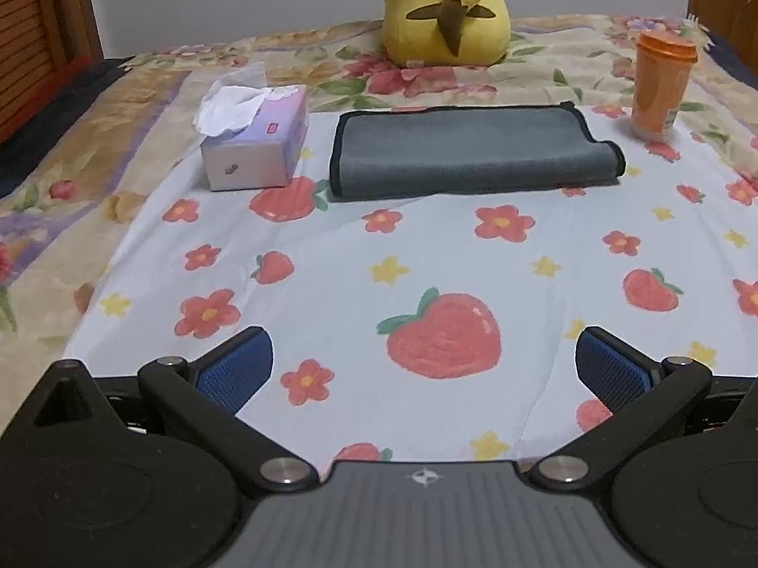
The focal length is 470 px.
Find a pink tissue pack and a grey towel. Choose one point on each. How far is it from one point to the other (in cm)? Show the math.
Pink tissue pack: at (259, 156), depth ≈ 45.0 cm
Grey towel: at (467, 151), depth ≈ 50.1 cm
Offset across the image ≈ 21.1 cm
Depth offset = 50.1 - 45.0 = 5.1 cm
Total distance = √(offset across the image² + depth offset²) = √(21.1² + 5.1²) = 21.7 cm
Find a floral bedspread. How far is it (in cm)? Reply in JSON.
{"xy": [37, 299], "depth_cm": 33.4}
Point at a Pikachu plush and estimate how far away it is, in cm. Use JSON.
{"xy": [446, 13], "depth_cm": 72.9}
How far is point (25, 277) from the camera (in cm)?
34.0
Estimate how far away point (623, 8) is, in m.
1.771
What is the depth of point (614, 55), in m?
0.899
